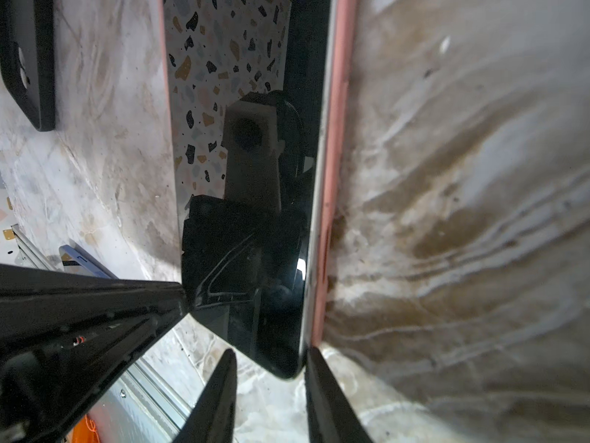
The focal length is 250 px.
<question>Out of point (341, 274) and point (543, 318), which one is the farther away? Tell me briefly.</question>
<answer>Looks like point (341, 274).</answer>
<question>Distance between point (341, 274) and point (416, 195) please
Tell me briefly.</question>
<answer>Looks like 36 mm.</answer>
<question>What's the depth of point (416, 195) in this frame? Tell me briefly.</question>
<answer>Point (416, 195) sits about 74 mm away.</answer>
